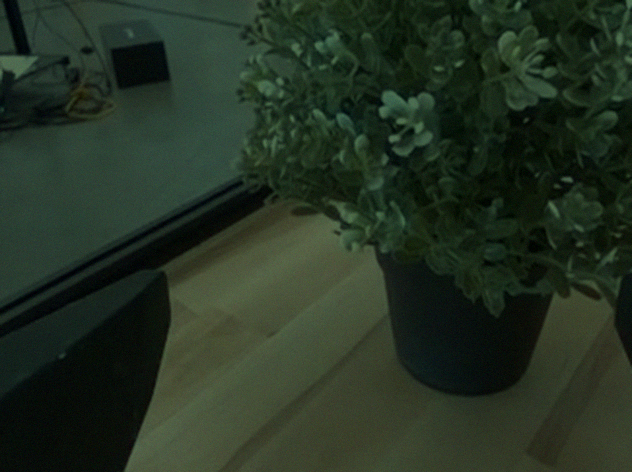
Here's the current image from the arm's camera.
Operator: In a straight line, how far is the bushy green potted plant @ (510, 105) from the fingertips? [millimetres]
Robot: approximately 79mm
